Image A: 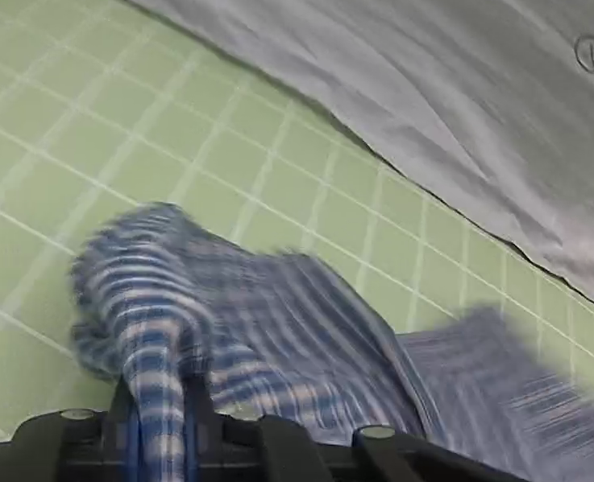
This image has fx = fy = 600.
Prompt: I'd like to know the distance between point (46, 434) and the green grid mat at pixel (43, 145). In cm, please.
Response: 24.6 cm

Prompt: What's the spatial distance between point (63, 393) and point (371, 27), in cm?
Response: 32.8 cm

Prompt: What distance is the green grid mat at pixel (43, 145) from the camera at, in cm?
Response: 29.6 cm

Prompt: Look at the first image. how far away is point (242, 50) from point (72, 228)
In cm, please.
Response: 20.7 cm

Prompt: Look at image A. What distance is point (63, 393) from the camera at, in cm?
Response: 22.7 cm

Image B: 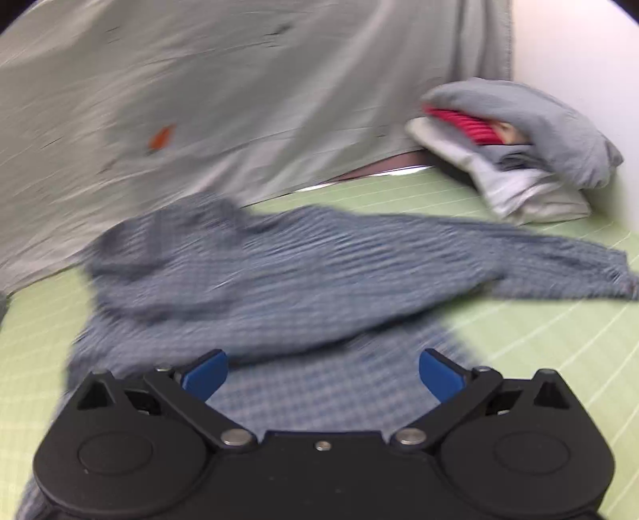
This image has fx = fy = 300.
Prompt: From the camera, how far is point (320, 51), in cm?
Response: 42.1 cm

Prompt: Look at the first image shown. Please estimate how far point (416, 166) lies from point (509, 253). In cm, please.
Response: 10.0 cm

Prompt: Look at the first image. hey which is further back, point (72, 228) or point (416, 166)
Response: point (416, 166)

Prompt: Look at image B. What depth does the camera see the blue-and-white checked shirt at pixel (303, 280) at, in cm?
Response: 30.5 cm

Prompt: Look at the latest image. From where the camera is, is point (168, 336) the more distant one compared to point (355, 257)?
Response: no

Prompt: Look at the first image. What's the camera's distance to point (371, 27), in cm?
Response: 41.9 cm

